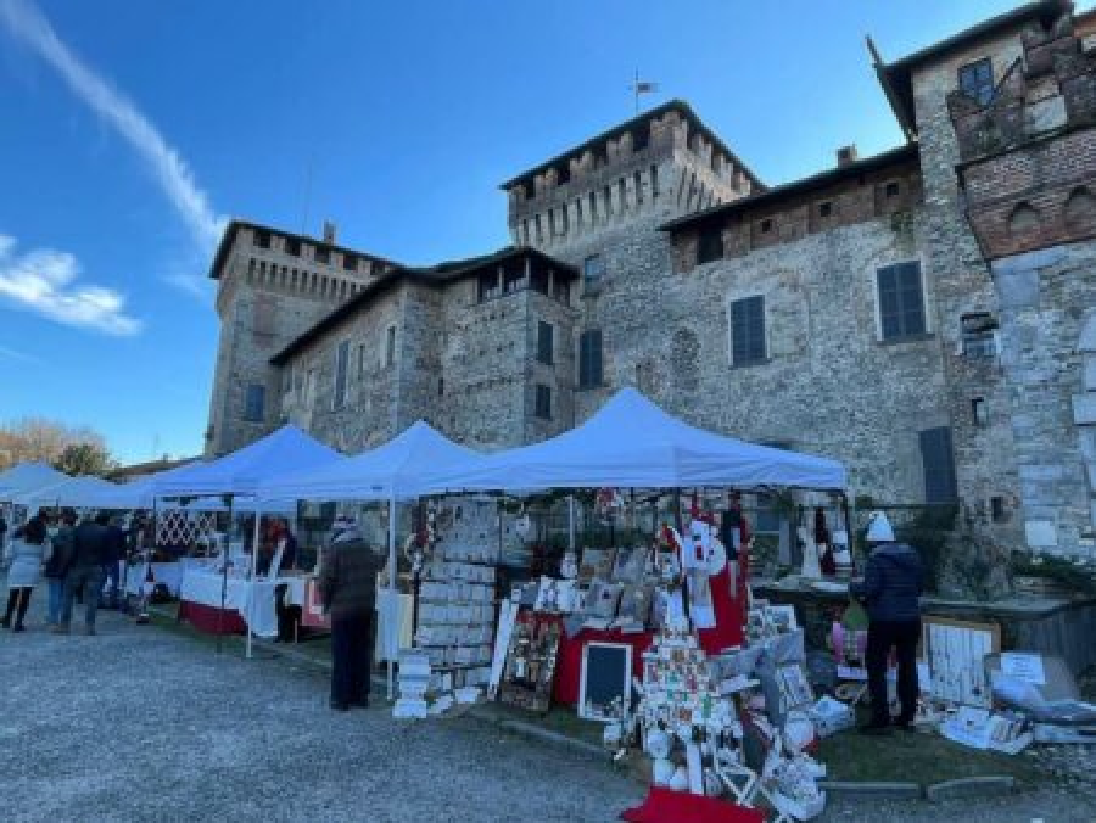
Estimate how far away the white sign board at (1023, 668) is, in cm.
495.3
